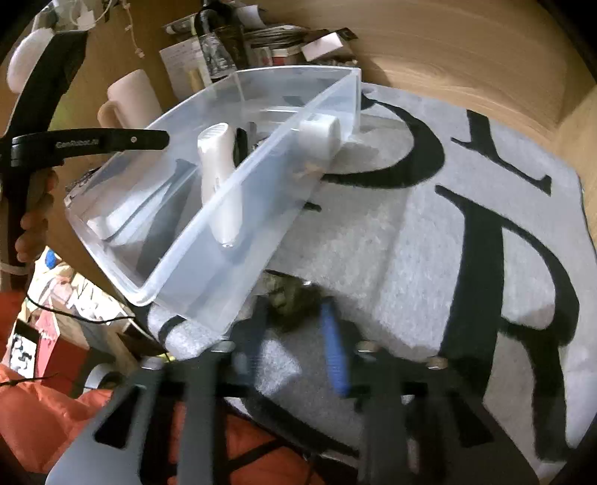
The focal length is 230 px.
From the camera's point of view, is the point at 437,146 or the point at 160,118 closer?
the point at 160,118

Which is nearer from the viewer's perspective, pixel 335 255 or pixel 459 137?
pixel 335 255

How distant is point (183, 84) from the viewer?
14.54 inches

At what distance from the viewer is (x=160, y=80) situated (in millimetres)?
338

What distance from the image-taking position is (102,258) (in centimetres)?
7.8

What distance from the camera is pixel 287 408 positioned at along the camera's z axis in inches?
3.82

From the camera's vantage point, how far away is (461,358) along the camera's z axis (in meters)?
0.094

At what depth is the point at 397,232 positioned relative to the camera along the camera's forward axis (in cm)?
15.0

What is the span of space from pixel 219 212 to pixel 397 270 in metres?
0.109

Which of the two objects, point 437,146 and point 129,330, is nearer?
point 437,146

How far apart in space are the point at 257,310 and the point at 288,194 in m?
0.079

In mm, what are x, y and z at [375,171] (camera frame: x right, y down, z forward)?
(74, -69, 190)

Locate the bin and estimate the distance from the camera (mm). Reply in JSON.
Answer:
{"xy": [209, 208], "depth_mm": 83}

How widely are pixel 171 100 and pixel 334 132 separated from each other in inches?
17.47

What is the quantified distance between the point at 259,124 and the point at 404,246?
23.7 cm

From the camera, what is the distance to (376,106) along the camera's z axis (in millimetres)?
270

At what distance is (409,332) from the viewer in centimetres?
11.1

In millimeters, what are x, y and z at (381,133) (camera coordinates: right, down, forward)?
(102, -131, 227)
